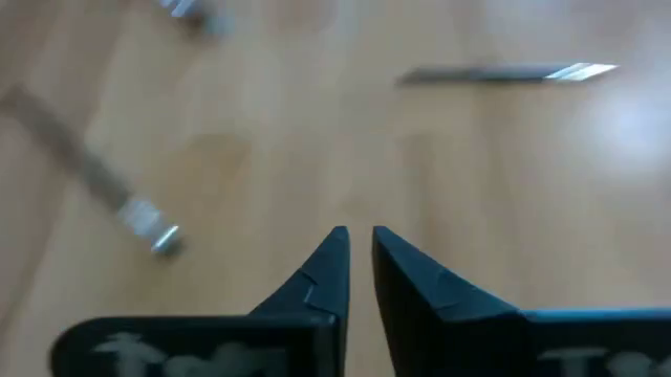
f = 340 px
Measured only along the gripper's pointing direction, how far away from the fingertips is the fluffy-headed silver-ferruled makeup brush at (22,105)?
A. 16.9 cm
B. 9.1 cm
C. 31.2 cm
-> B
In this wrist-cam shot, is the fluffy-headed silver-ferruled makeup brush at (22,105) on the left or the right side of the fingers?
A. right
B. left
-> B
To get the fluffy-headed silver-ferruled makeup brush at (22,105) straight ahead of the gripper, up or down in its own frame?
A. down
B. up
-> B
